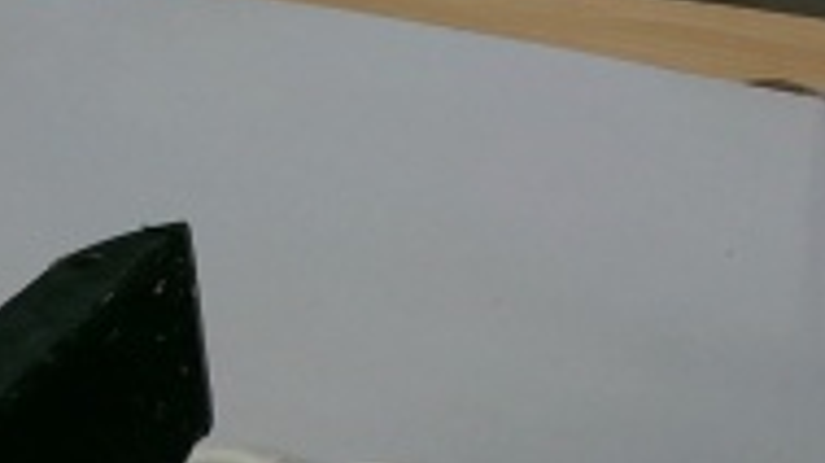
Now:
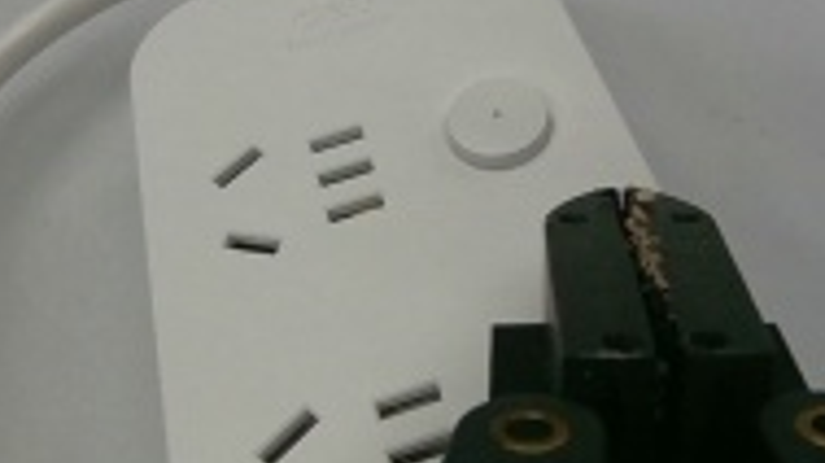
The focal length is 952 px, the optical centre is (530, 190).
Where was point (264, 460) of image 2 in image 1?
out of view
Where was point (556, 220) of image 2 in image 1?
out of view
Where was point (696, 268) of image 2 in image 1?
out of view
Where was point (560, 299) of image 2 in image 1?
out of view
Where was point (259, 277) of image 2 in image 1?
out of view
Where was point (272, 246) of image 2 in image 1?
out of view
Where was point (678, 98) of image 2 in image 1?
out of view
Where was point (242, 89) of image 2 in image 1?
out of view
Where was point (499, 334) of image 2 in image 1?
out of view
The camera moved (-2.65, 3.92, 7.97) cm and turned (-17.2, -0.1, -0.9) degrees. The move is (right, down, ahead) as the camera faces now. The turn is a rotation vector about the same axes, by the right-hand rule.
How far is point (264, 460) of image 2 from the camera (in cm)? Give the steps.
Same point in image 1: out of view, so can't triangulate
Estimated depth ≈ 10.8 cm
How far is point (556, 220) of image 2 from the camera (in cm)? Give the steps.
Same point in image 1: out of view, so can't triangulate
Estimated depth ≈ 10.7 cm
